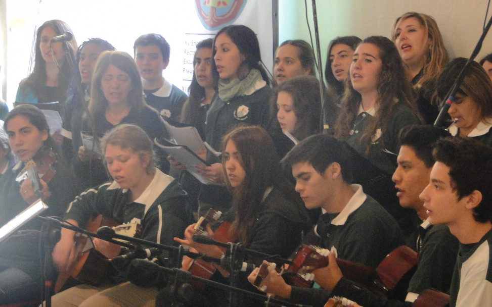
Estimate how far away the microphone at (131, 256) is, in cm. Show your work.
Opposite edges: (111, 264), (159, 250)
Real span parallel to the image plane ≈ 17.0 cm
Apparent span = √((159 − 111)² + (264 − 250)²) = 50 px
Focal length ≈ 1310 px
Distance from the camera = focal length × real span ÷ apparent span = 1310 × 17.0 ÷ 50 = 445.4 cm
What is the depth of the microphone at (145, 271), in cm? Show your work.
Opposite edges: (127, 275), (169, 275)
Real span parallel to the image plane ≈ 15.5 cm
Apparent span = 169 − 127 = 42 px
Distance from the camera = focal length × real span ÷ apparent span = 1310 × 15.5 ÷ 42 = 483.5 cm
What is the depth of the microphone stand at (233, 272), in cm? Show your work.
Opposite edges: (194, 235), (286, 263)
Real span parallel to the image plane ≈ 32.2 cm
Apparent span = √((286 − 194)² + (263 − 235)²) = 96 px
Distance from the camera = focal length × real span ÷ apparent span = 1310 × 32.2 ÷ 96 = 439.4 cm
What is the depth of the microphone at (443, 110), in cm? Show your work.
Opposite edges: (452, 96), (439, 127)
Real span parallel to the image plane ≈ 11.8 cm
Apparent span = √((452 − 439)² + (127 − 96)²) = 34 px
Distance from the camera = focal length × real span ÷ apparent span = 1310 × 11.8 ÷ 34 = 454.6 cm
